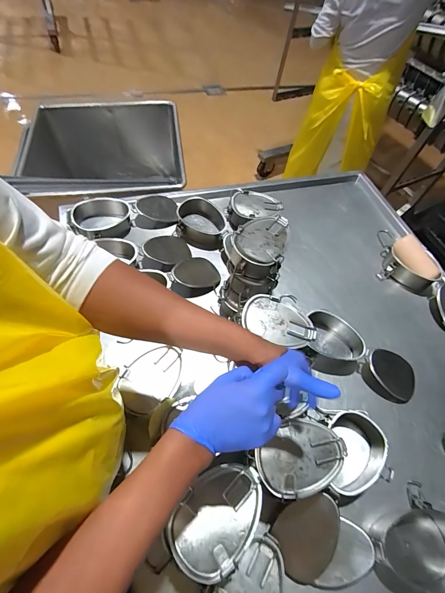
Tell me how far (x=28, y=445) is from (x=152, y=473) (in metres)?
0.151

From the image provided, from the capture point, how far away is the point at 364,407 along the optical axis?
28.05 inches

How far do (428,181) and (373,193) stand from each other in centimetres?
84.1

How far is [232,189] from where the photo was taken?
102.7 centimetres

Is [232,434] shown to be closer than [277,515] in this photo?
Yes

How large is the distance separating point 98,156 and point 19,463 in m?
1.910

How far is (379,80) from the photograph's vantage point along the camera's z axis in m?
1.314

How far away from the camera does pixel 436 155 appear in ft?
5.603

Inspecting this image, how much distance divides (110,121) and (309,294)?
1.349 metres

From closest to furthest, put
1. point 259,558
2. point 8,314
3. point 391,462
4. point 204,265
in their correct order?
point 8,314 < point 259,558 < point 391,462 < point 204,265

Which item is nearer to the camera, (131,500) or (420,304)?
(131,500)

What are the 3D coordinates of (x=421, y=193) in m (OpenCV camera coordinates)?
(1.182, -0.610, 1.746)

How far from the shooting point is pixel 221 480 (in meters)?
0.496

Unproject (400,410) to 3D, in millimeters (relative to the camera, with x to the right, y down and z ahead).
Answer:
(427, 274, 706)

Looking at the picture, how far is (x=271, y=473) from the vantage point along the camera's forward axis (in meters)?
0.507

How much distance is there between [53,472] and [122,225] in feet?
2.538

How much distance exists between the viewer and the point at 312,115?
158.6 cm

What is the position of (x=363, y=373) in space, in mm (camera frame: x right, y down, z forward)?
(361, 198, 755)

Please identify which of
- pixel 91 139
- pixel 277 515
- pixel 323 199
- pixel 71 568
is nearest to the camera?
pixel 71 568

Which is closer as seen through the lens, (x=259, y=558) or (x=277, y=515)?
(x=259, y=558)

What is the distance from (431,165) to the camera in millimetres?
1755

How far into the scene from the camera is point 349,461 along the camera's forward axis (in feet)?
2.138

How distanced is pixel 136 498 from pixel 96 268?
26.2 centimetres
